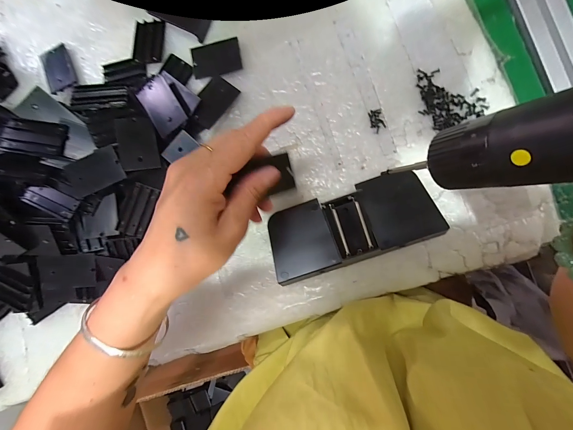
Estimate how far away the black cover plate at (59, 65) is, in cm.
32.0
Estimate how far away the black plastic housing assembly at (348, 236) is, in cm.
25.8
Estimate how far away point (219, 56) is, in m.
0.291
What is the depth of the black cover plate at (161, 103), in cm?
27.5
